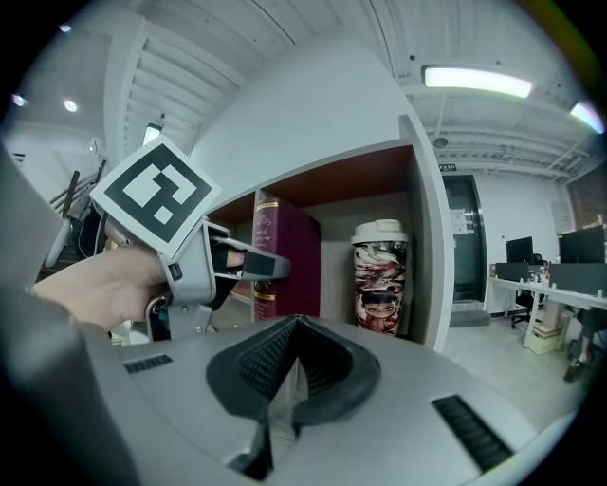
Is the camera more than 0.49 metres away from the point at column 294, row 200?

no

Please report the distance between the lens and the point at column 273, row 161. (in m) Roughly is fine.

0.44 metres

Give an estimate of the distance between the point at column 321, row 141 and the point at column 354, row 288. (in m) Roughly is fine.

0.39 metres

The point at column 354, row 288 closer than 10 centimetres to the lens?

no

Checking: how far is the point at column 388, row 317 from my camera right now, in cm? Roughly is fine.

16 centimetres

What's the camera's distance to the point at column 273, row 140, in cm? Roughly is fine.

46 centimetres

